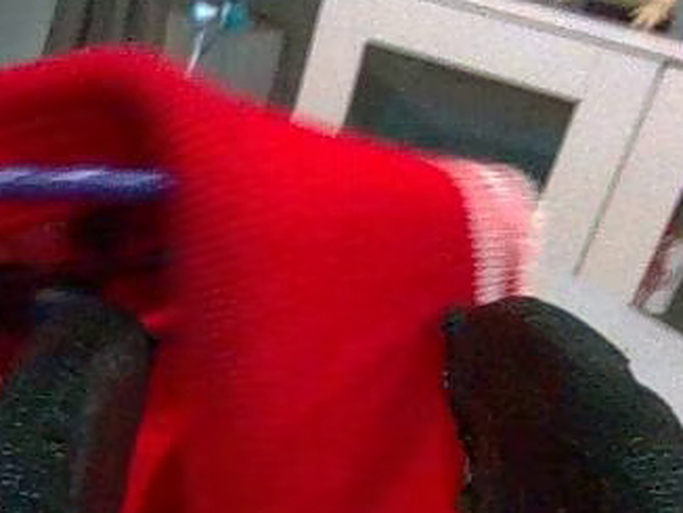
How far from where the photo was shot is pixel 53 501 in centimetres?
6.3

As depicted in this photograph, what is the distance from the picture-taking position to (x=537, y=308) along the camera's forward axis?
9.9 cm

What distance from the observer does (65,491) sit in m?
0.065

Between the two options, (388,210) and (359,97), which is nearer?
(388,210)

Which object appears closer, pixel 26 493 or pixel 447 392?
pixel 26 493

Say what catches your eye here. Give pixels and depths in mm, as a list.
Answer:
- red shoulder cloth (298,298): 91 mm

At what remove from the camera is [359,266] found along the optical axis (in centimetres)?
9.6

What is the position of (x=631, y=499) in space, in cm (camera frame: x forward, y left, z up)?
(6.8, -2.2, -1.9)

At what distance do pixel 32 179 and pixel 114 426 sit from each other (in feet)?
0.102

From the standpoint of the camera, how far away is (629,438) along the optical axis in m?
0.074

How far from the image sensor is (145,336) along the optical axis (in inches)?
3.71

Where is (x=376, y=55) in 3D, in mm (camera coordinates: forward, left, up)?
(958, -36, 227)

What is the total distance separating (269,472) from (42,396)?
0.106 ft

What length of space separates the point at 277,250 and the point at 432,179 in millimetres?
27

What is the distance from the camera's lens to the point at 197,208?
86 mm

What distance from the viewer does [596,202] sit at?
930 millimetres

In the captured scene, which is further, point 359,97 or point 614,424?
point 359,97
